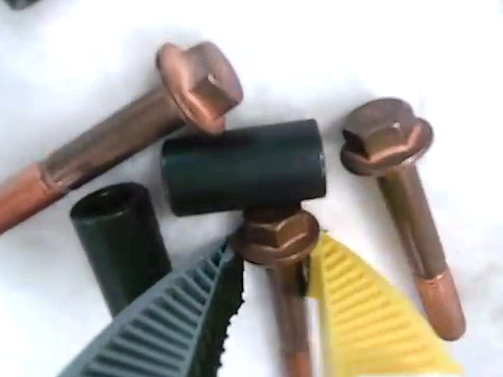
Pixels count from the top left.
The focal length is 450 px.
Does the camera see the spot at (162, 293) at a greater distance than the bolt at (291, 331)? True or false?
False.
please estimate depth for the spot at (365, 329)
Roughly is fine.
91 millimetres.
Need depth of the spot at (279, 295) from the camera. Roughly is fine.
122 millimetres.
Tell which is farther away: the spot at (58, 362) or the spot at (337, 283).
The spot at (58, 362).
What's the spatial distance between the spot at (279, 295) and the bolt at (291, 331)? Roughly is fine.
16 millimetres.
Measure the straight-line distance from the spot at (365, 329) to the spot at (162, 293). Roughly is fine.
44 millimetres.
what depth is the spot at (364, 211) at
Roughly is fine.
120 millimetres.
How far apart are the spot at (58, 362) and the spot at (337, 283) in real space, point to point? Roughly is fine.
97 millimetres.
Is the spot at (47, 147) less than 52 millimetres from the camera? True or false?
False.
